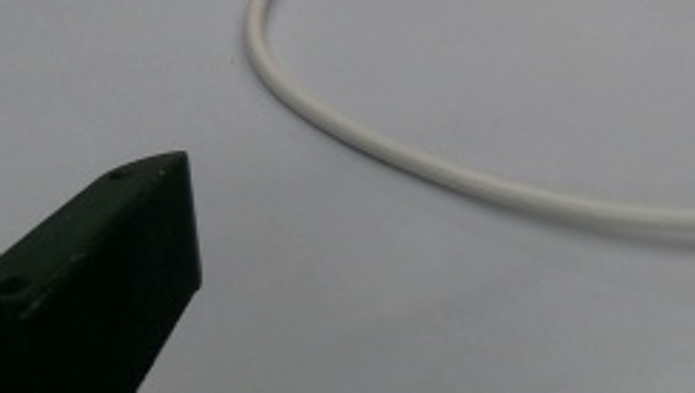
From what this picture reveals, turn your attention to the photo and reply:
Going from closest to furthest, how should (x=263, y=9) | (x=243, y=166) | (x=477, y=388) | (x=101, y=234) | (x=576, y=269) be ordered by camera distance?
(x=101, y=234), (x=477, y=388), (x=576, y=269), (x=243, y=166), (x=263, y=9)

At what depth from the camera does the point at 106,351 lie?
0.07 metres

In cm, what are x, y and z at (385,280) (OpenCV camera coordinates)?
(1.1, 2.3, 17.3)

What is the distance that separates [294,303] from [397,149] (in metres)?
0.06

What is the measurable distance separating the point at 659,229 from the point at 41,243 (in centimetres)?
17.1

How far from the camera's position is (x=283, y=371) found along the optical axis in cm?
15.8

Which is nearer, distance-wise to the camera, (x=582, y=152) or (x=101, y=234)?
(x=101, y=234)

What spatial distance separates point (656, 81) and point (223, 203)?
6.51 inches

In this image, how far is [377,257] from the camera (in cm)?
17.8

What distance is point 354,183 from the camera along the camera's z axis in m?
0.19

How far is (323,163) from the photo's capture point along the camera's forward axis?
0.651 feet

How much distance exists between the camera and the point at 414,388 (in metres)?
0.16

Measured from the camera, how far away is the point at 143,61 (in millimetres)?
226

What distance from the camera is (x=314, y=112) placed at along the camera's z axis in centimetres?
20.6

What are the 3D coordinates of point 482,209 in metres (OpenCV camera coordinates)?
(0.042, 0.004, 0.188)

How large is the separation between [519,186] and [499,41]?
0.251 ft

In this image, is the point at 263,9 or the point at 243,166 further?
the point at 263,9
